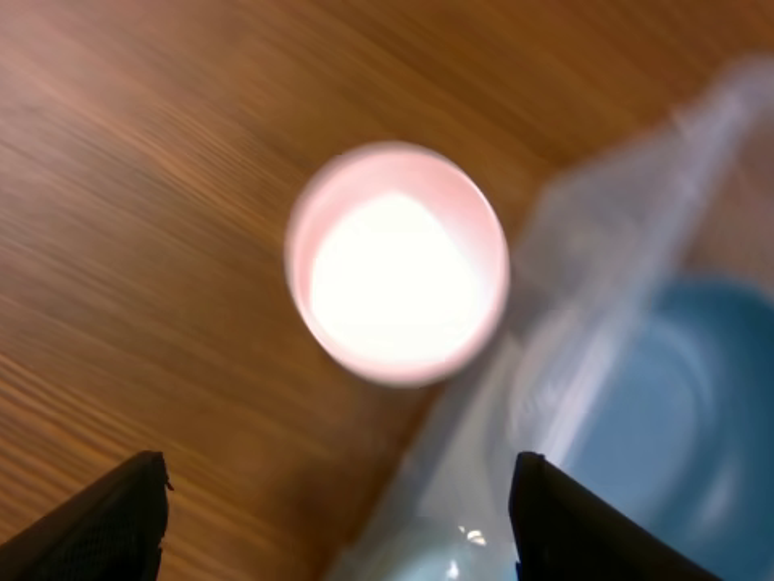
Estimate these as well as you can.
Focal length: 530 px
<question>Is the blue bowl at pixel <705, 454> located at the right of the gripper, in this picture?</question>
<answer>Yes</answer>
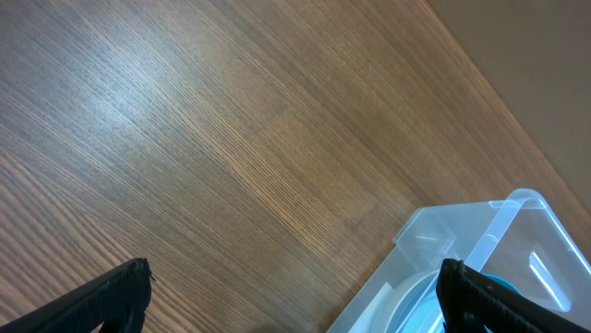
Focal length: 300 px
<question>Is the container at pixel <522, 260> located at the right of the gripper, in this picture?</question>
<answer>Yes</answer>
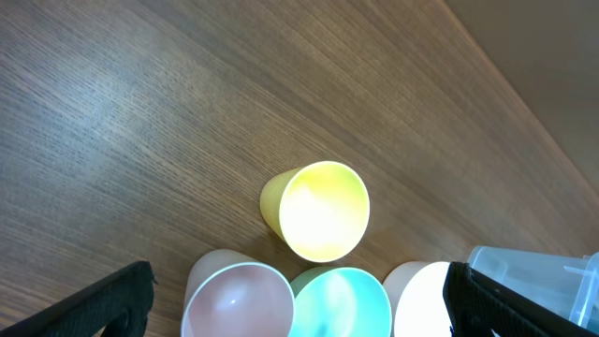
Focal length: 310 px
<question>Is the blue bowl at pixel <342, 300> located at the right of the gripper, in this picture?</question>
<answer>Yes</answer>
